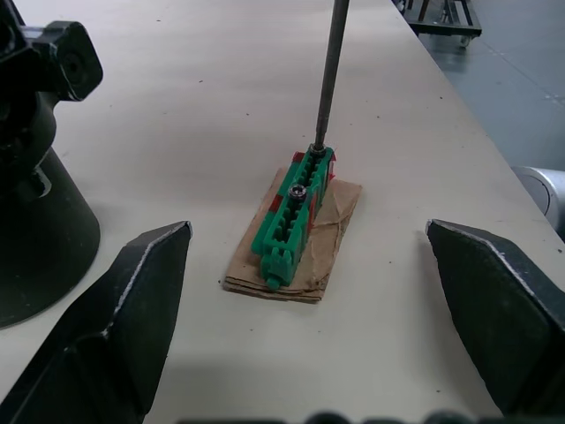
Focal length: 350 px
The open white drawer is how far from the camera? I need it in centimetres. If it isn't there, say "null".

null

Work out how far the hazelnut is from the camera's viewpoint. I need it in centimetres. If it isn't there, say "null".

null

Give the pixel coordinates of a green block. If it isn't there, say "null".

(291, 220)

